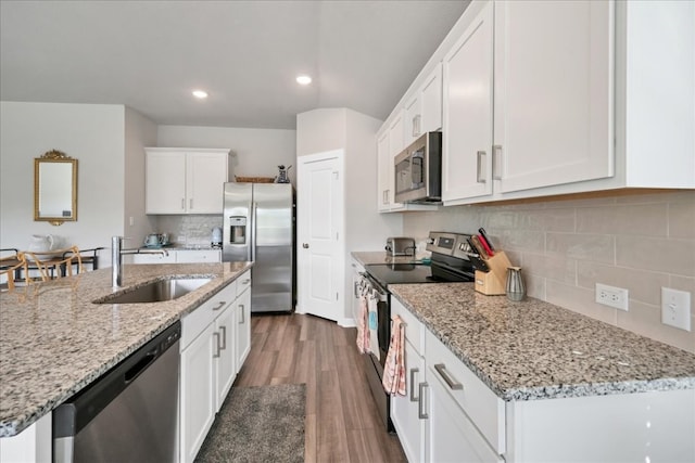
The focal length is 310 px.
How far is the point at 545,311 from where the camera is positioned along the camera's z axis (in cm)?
119

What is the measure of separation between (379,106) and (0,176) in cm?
481

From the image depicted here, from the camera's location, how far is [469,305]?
129cm

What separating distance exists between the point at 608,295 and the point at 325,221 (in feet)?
10.1

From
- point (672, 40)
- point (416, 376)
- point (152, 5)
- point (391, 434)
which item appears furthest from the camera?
point (152, 5)

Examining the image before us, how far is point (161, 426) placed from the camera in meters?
1.14

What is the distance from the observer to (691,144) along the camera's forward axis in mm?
756

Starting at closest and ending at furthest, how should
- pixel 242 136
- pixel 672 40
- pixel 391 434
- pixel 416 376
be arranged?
pixel 672 40 < pixel 416 376 < pixel 391 434 < pixel 242 136

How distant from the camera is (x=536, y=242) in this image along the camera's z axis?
140 centimetres

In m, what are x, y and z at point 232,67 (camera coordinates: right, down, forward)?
(-1.13, -1.62, 3.04)

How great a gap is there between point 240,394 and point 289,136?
12.5ft

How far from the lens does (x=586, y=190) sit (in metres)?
0.83

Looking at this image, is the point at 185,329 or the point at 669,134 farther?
the point at 185,329

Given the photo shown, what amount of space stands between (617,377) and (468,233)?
4.73ft

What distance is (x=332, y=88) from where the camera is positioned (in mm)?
3293

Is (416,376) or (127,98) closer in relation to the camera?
(416,376)

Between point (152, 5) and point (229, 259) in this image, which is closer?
point (152, 5)

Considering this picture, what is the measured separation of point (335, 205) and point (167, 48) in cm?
221

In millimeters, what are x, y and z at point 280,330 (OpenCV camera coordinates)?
(-752, 1113, 3473)

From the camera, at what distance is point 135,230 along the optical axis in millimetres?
4195

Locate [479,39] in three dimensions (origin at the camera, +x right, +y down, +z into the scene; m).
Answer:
(0.55, -0.81, 1.29)

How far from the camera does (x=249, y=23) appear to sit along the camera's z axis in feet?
7.83

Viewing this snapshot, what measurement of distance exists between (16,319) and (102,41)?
8.87ft
